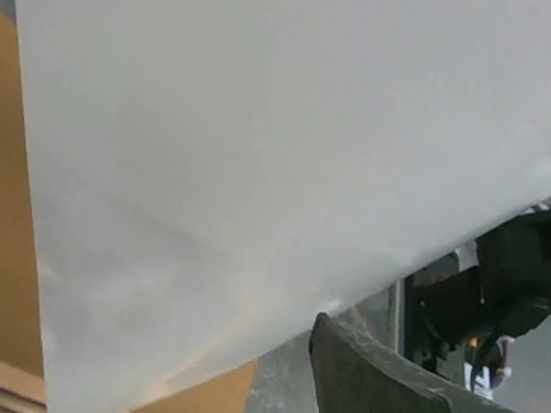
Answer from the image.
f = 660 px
<question>Guess how far the spot at [23, 205] is from the lens.
[A] 26.8 cm [B] 45.0 cm</question>
<answer>[B] 45.0 cm</answer>
<question>Checking: how far is the spot at [481, 390] from my camera right now?
[A] 140.7 cm [B] 68.0 cm</question>
<answer>[B] 68.0 cm</answer>
<question>Along the viewing direction, how far away is the spot at [3, 123]?
[A] 16.9 cm [B] 47.2 cm [C] 28.3 cm [D] 10.1 cm</question>
<answer>[B] 47.2 cm</answer>
<question>Estimate the extra distance from the camera to the spot at [533, 223] compared with the spot at [442, 410].
[A] 133.8 cm [B] 50.8 cm [C] 82.4 cm</question>
<answer>[B] 50.8 cm</answer>
<question>In this photo, does the spot at [387, 412] lie less than 4 cm from the point the shot was taken from?
[A] No [B] Yes</question>
<answer>[A] No</answer>
